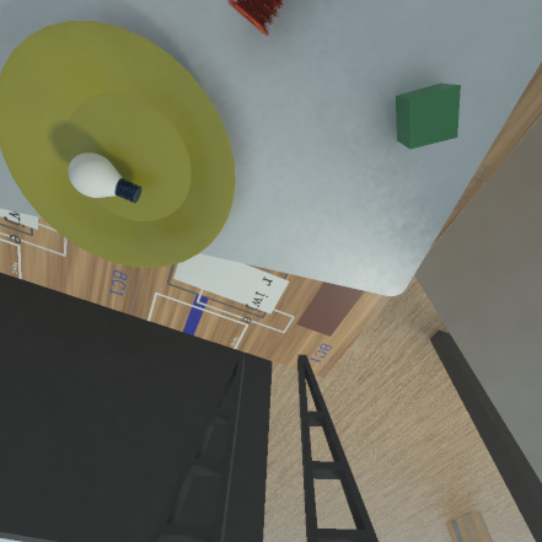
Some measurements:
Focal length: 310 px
Of the cube located at 428,114 and point 251,273, which is a longer way from the camera?
Answer:
Point 251,273
distance from point 102,75 to point 257,66?
Answer:
3.9 inches
From where the camera is, is the plate located at 123,123 the more distant one compared to point 310,397? Return a boolean.
Answer:
False
